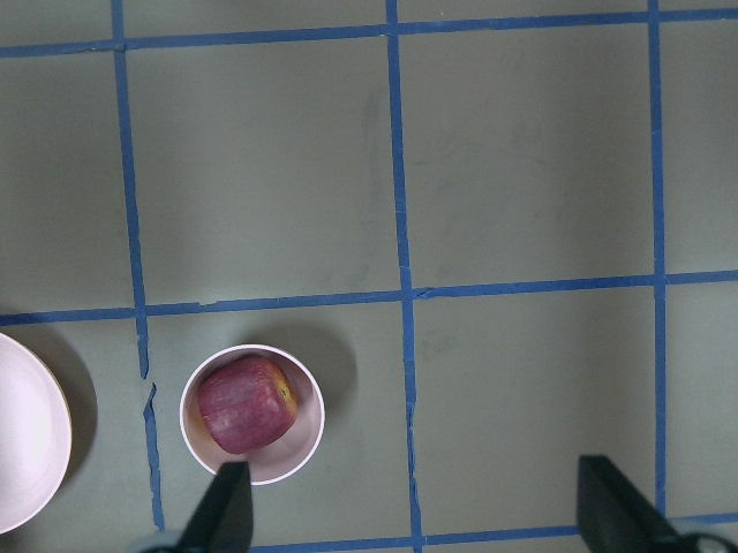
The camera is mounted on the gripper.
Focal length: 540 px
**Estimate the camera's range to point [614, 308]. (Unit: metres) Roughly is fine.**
0.50 metres

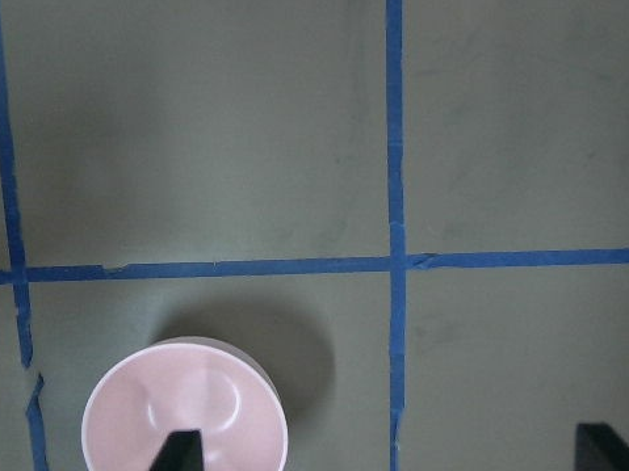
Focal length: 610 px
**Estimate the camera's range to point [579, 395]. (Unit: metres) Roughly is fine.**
0.40 metres

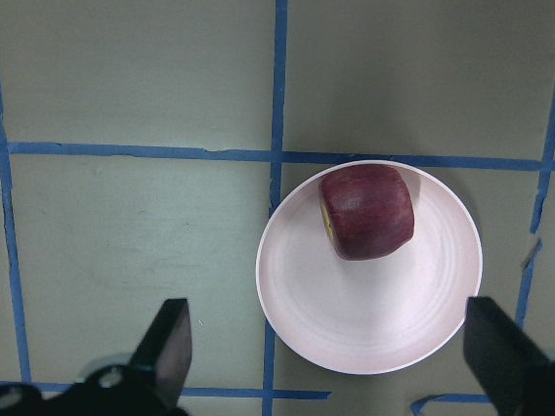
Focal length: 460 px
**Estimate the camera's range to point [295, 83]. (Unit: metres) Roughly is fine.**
0.38 metres

